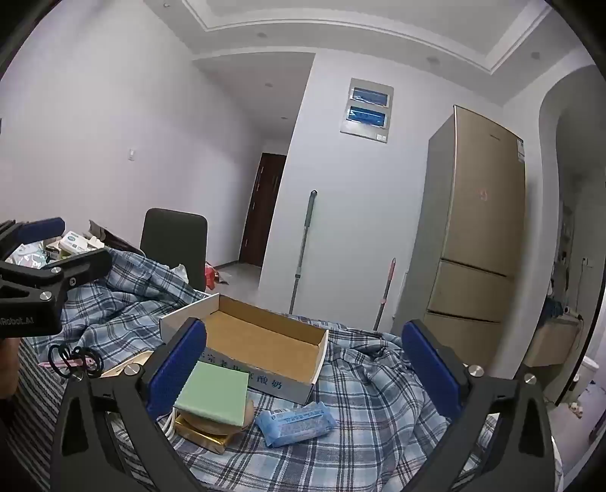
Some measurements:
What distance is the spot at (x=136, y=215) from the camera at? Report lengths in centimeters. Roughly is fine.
Around 167 cm

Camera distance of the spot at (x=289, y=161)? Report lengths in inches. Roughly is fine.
Around 59 in

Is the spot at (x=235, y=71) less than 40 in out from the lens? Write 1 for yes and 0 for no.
0

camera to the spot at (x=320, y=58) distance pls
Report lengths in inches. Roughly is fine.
Around 55 in

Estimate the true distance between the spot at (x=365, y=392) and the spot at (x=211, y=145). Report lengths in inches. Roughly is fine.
Around 117 in

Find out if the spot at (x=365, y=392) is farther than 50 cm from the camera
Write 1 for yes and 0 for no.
0

